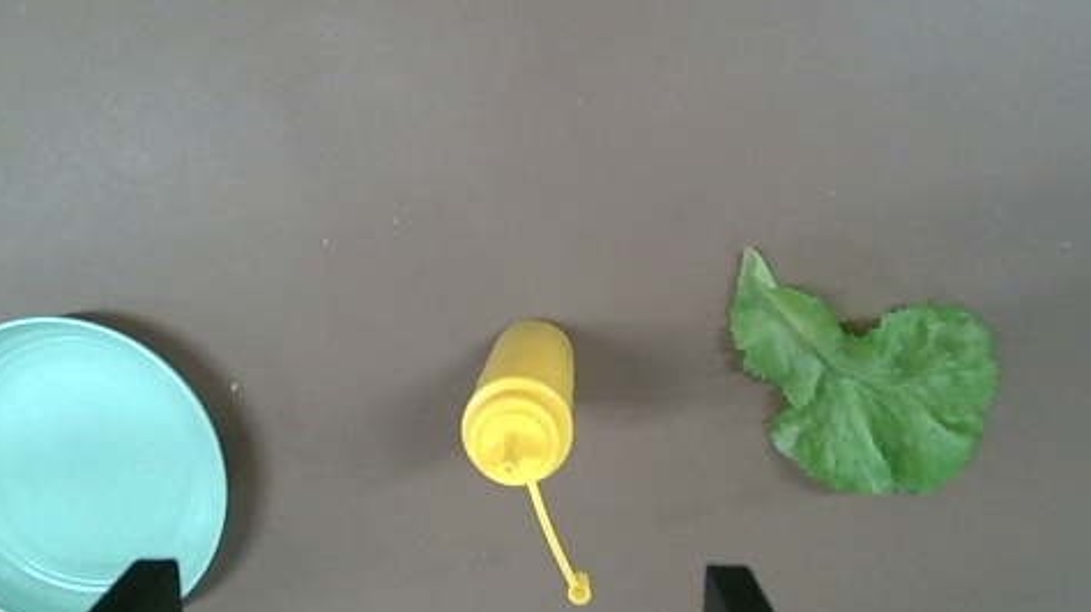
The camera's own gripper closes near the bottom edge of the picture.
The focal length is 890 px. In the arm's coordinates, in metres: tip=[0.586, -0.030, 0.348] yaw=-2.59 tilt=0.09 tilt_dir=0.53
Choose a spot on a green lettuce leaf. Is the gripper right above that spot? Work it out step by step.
Green lettuce leaf: pixel (873, 396)
Where the gripper would land: (542, 296)
Error right in the picture ~ 0.184 m
Error up in the picture ~ -0.056 m
Picture right, in the arm's axes = (cos(yaw), sin(yaw)) = (cos(-2.59), sin(-2.59)) = (-0.852, -0.524)
Picture up, in the arm's axes = (-sin(yaw), cos(yaw)) = (0.524, -0.852)
Move = error right * picture right + error up * picture up = 0.184 * (-0.852, -0.524) + (-0.056) * (0.524, -0.852) = (-0.186, -0.049) m
Goal = tip + move = (0.586, -0.030) + (-0.186, -0.049) = (0.400, -0.079) m
Distance to move = sqrt((-0.186)**2 + (-0.049)**2) = 0.192 m
Lined up (within 0.02 m)? 0.192 >= 0.02, so no
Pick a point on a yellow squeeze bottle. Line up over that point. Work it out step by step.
Yellow squeeze bottle: pixel (519, 401)
Where the gripper would land: (542, 296)
Error right in the picture ~ -0.003 m
Error up in the picture ~ -0.022 m
Picture right, in the arm's axes = (cos(yaw), sin(yaw)) = (cos(-2.59), sin(-2.59)) = (-0.852, -0.524)
Picture up, in the arm's axes = (-sin(yaw), cos(yaw)) = (0.524, -0.852)
Move = error right * picture right + error up * picture up = -0.003 * (-0.852, -0.524) + (-0.022) * (0.524, -0.852) = (-0.009, 0.020) m
Goal = tip + move = (0.586, -0.030) + (-0.009, 0.020) = (0.577, -0.010) m
Distance to move = sqrt((-0.009)**2 + 0.020**2) = 0.022 m
Already lined up (within 0.02 m)? 0.022 >= 0.02, so no
